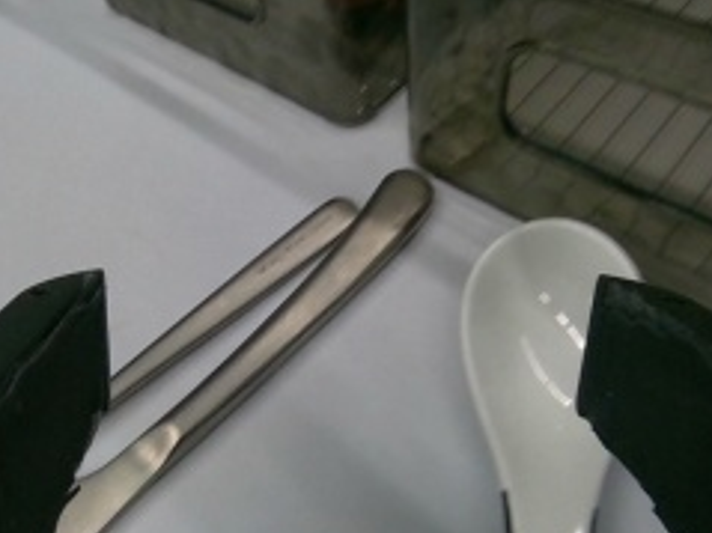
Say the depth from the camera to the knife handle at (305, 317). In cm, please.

It's about 18 cm away.

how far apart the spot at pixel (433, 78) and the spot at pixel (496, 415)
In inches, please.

~4 in

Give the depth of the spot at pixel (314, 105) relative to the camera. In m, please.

Estimated at 0.23 m.

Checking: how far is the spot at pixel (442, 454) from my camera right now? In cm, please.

It's roughly 16 cm from the lens.

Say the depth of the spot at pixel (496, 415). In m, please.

0.16 m, roughly.

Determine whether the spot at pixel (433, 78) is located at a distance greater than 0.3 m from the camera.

no

